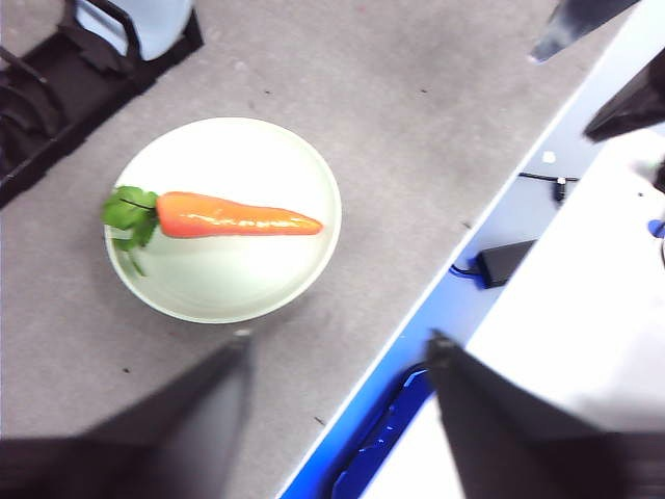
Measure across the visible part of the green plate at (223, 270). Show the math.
Actual size ≈ 19.2 cm
Opposite edges: (200, 321), (249, 119)
Size in the image = √((249 - 200)² + (321 - 119)²) = 208 px
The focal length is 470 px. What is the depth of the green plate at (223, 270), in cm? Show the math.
Distance = focal length × actual size / size in the image = 470 × 19.2 / 208 = 43.4 cm
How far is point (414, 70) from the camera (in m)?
0.511
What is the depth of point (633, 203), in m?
0.455
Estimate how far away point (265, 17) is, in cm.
53.0
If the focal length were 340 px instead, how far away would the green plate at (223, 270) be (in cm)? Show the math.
Distance = focal length × actual size / size in the image = 340 × 19.2 / 208 = 31.4 cm
